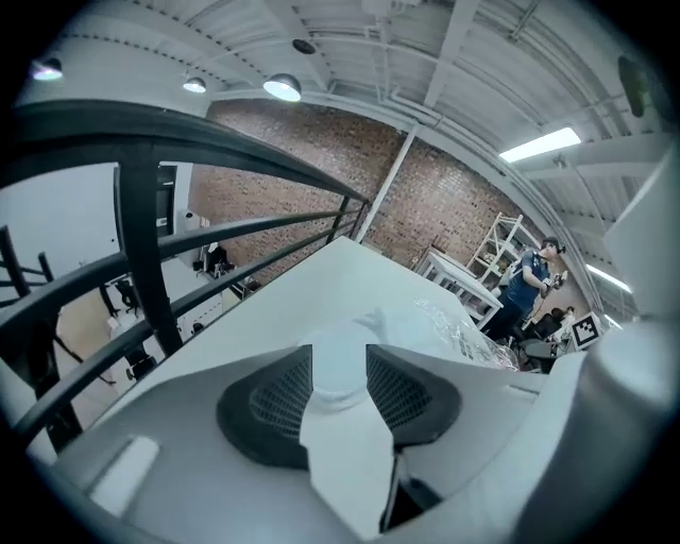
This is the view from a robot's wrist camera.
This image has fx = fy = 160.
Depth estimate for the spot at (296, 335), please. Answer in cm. 20.5 cm
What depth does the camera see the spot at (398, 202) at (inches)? 103.0 in
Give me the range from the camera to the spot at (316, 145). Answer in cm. 259.1 cm
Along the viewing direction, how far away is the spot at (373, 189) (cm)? 266.3 cm
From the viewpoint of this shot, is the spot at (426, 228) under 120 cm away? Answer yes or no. no
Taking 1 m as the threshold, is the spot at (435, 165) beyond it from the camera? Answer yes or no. yes
